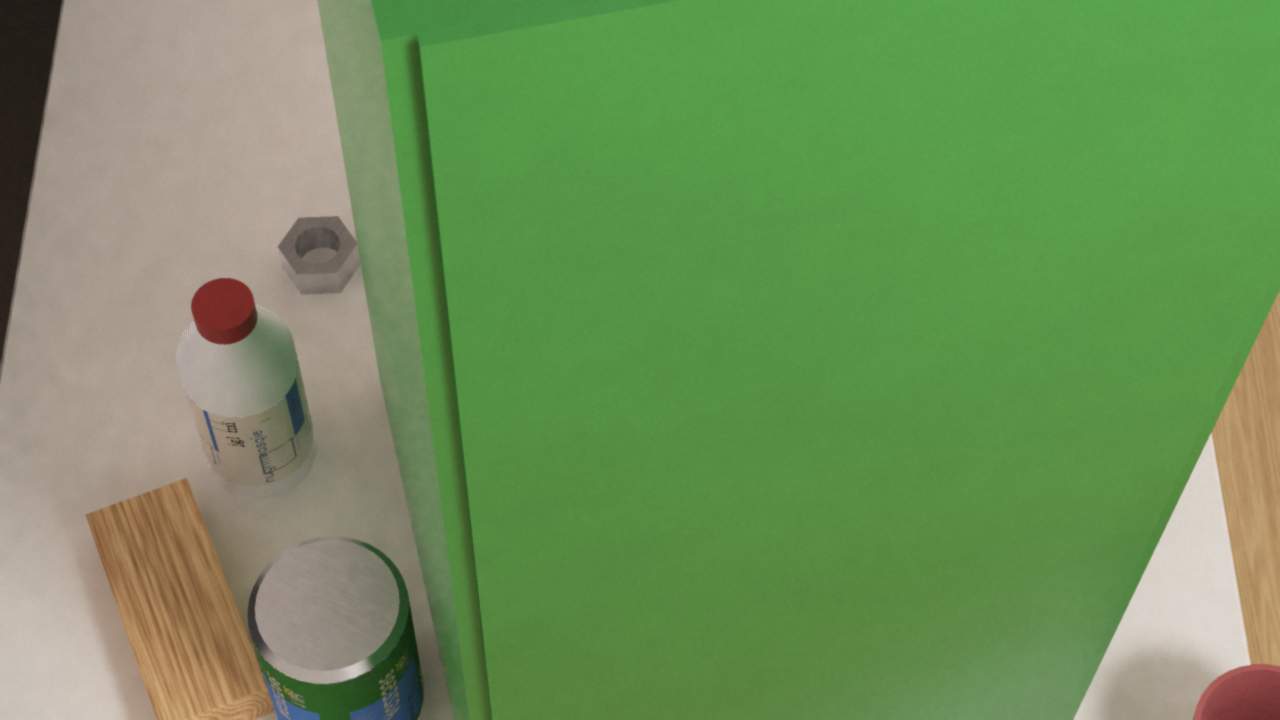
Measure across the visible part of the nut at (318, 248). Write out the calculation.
Real size ≈ 4.3 cm
Edges: (317, 217), (320, 293)
Size in pixels = sqrt((320 - 317)^2 + (293 - 217)^2) = 76 px
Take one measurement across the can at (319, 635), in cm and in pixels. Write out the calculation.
Real size ≈ 7.2 cm
Edges: (255, 647), (412, 620)
Size in pixels = sqrt((412 - 255)^2 + (647 - 620)^2) = 159 px
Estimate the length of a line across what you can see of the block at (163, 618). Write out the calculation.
Real size ≈ 5.4 cm
Edges: (126, 632), (231, 594)
Size in pixels = sqrt((231 - 126)^2 + (632 - 594)^2) = 112 px
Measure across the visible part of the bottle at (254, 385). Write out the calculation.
Real size ≈ 5.7 cm
Edges: (189, 404), (300, 372)
Size in pixels = sqrt((300 - 189)^2 + (404 - 372)^2) = 116 px
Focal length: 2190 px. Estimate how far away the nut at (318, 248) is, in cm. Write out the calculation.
Depth = focal length * real size / size in pixels = 2190 * 4.3 / 76 = 123.9 cm
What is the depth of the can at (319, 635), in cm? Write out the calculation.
Depth = focal length * real size / size in pixels = 2190 * 7.2 / 159 = 99.2 cm
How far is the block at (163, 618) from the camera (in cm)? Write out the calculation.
Depth = focal length * real size / size in pixels = 2190 * 5.4 / 112 = 105.6 cm
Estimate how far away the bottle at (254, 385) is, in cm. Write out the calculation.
Depth = focal length * real size / size in pixels = 2190 * 5.7 / 116 = 107.6 cm
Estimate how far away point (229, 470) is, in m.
1.13
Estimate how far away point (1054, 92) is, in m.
0.58
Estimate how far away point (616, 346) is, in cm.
63.8
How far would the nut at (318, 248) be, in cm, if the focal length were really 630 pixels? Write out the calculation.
Depth = focal length * real size / size in pixels = 630 * 4.3 / 76 = 35.6 cm
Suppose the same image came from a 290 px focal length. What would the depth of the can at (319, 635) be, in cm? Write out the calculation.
Depth = focal length * real size / size in pixels = 290 * 7.2 / 159 = 13.1 cm
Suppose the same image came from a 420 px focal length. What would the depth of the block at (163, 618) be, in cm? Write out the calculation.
Depth = focal length * real size / size in pixels = 420 * 5.4 / 112 = 20.2 cm
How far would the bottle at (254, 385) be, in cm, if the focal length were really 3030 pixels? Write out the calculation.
Depth = focal length * real size / size in pixels = 3030 * 5.7 / 116 = 148.9 cm
